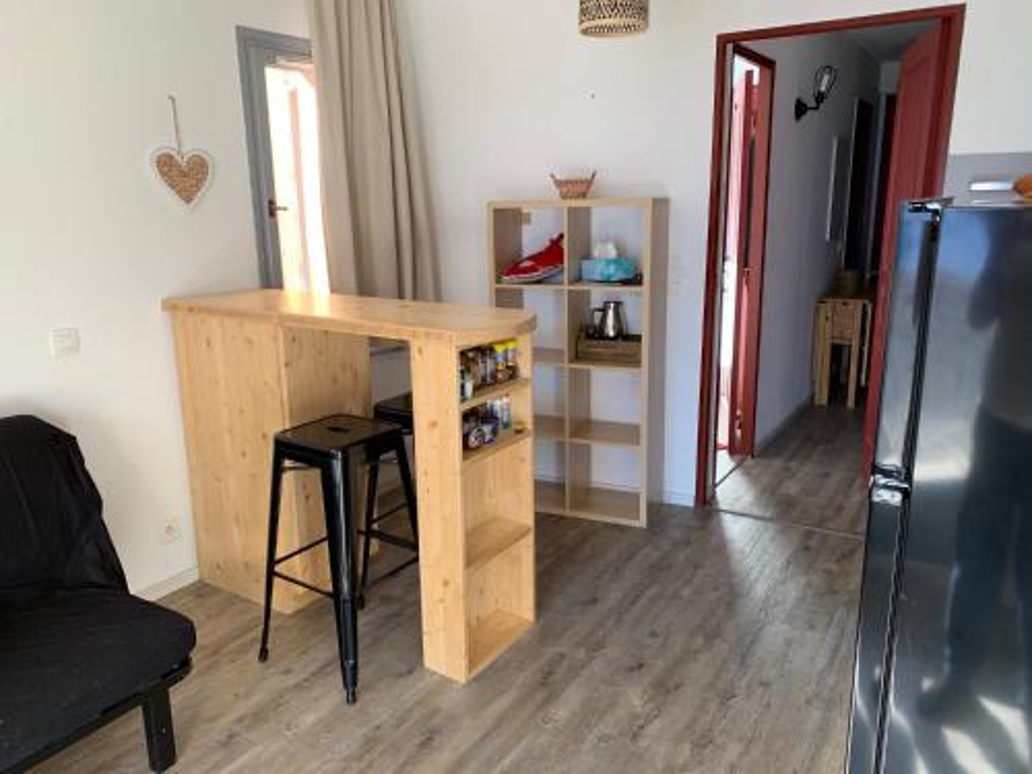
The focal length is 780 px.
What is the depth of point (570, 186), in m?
3.395
